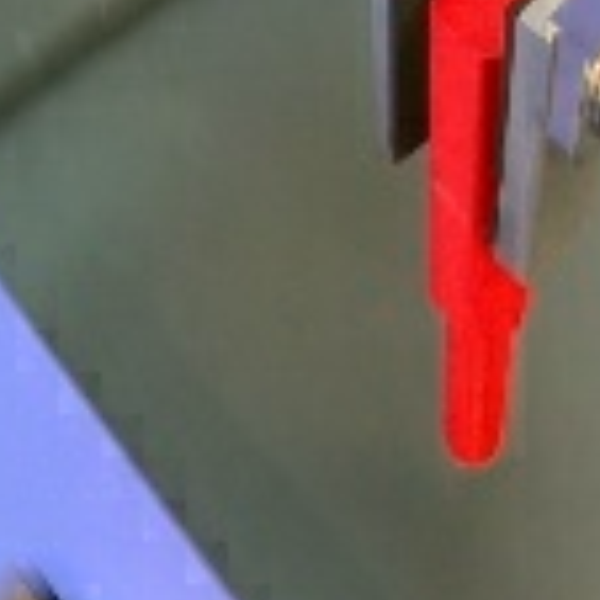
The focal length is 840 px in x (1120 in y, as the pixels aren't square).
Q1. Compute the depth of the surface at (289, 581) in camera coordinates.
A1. 0.220 metres.

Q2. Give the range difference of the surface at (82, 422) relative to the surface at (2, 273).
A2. -0.101 metres.

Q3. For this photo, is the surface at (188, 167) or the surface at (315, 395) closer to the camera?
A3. The surface at (315, 395).

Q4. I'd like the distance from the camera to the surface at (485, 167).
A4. 0.132 metres.

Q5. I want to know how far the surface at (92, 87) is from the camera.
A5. 0.328 metres.

